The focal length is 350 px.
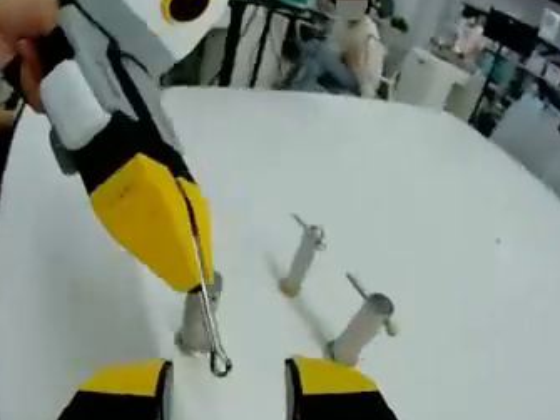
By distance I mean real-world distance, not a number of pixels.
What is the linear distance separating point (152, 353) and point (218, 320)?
0.175 ft

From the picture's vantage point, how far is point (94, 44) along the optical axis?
125mm

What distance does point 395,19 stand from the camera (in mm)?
3676

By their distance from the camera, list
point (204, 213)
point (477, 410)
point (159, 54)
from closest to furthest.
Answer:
point (204, 213), point (159, 54), point (477, 410)

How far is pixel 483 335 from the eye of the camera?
0.294 m

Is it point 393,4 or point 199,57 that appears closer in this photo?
point 199,57

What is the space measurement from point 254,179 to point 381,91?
87.45 inches

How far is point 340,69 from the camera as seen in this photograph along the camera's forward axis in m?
2.109

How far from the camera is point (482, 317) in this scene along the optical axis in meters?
0.315

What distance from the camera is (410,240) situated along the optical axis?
1.272 feet

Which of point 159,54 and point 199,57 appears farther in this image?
point 199,57

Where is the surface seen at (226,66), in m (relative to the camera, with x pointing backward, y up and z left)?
(-0.898, 0.389, 0.135)

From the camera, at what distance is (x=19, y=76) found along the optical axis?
14.9 centimetres

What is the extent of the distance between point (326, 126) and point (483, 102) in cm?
373.9

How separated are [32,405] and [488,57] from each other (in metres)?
4.197

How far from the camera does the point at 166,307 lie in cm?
23.5

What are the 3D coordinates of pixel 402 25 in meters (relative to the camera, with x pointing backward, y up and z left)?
(-3.651, 2.137, -1.534)

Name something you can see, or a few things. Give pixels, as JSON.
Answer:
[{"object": "cotter pin", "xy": [211, 325]}]
